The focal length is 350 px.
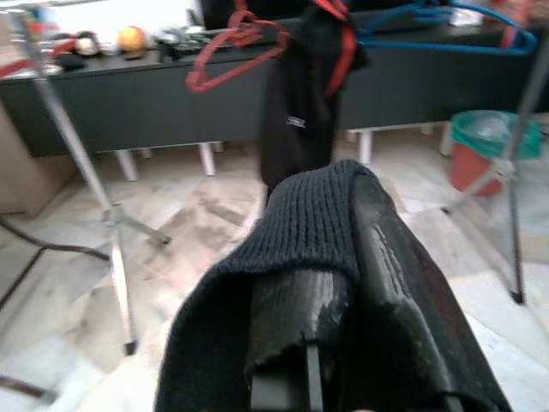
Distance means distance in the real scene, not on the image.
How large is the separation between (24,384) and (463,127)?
61.05 inches

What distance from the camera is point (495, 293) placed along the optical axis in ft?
3.161

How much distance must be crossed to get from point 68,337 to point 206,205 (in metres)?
0.659

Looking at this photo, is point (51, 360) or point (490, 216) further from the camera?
point (490, 216)

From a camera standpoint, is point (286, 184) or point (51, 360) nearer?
point (286, 184)

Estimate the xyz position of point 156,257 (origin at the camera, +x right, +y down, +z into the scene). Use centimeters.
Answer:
(-41.1, 19.7, 120.3)

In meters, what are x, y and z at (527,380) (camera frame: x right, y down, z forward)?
(0.567, 0.405, 0.786)

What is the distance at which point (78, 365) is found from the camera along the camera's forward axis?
0.900 metres

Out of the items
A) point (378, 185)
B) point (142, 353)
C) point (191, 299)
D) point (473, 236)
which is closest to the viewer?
point (191, 299)

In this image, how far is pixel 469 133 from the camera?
4.004 feet

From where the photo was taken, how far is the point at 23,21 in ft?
2.307

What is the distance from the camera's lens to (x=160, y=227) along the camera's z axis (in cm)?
134.1

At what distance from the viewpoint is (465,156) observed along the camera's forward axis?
4.165 ft

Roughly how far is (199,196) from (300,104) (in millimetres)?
898

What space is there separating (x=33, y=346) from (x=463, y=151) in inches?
59.38

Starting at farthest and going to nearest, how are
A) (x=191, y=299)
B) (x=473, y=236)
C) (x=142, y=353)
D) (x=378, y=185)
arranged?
(x=473, y=236) > (x=142, y=353) > (x=378, y=185) > (x=191, y=299)

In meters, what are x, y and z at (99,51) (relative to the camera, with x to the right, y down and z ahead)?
(-0.771, -0.654, 1.524)

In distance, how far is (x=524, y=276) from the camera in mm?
1000

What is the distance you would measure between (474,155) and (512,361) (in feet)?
2.288

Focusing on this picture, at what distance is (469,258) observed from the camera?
1.073 metres

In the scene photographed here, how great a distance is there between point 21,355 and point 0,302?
0.154 m

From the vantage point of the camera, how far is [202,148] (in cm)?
154.6

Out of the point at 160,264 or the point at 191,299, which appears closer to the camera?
the point at 191,299
